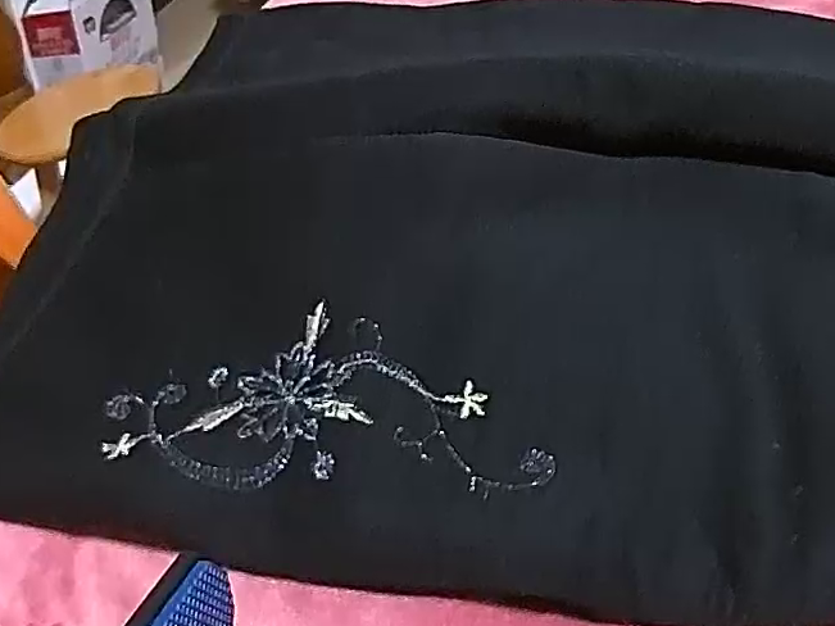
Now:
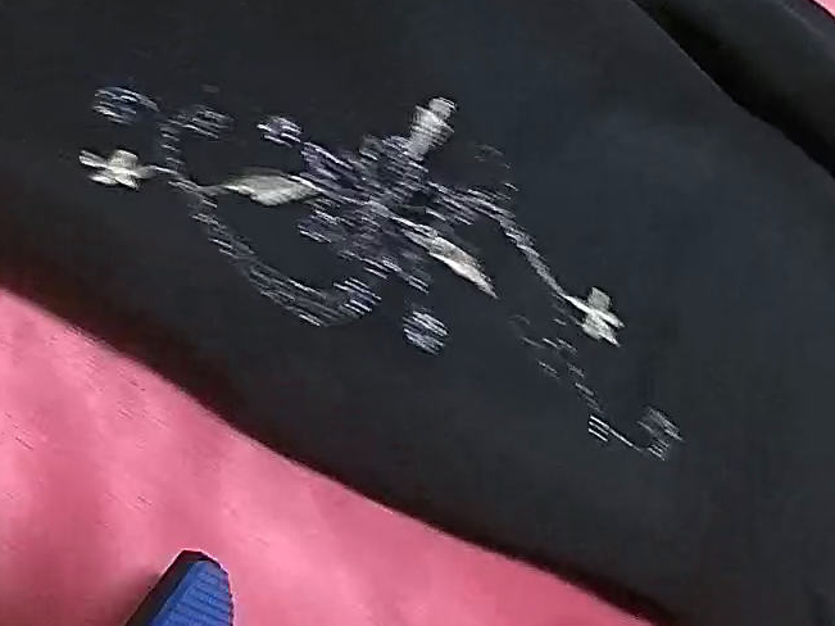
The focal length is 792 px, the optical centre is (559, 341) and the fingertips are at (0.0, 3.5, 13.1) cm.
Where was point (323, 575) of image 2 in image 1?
out of view
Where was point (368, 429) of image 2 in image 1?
[293, 542]
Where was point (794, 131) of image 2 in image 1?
[678, 148]
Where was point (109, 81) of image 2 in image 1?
[112, 394]
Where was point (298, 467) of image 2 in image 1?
[268, 579]
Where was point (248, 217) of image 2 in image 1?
[199, 443]
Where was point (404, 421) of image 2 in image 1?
[321, 534]
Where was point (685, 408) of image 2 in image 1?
[567, 437]
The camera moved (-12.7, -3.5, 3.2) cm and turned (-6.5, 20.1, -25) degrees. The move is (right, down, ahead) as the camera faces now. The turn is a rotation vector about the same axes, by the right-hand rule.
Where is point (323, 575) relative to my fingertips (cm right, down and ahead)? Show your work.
Same point in image 1: out of view, so can't triangulate
Estimated depth ≈ 14.6 cm
Right of the camera ≈ -4.6 cm
Down from the camera ≈ 4.6 cm
From the fingertips = (right, down, depth) − fingertips = (-4.6, 4.6, 14.6) − (0.0, 3.5, 13.1) = (-4.6, 1.1, 1.5) cm
Between the fingers? maybe
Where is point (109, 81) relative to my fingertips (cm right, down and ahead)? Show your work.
Same point in image 1: (112, 394)
Lens distortion: too large to triangulate
Estimated depth ≈ 14.7 cm
Right of the camera ≈ -9.9 cm
Down from the camera ≈ -5.7 cm
From the fingertips = (right, down, depth) − fingertips = (-9.9, -5.7, 14.7) − (0.0, 3.5, 13.1) = (-9.9, -9.2, 1.6) cm
Between the fingers? no
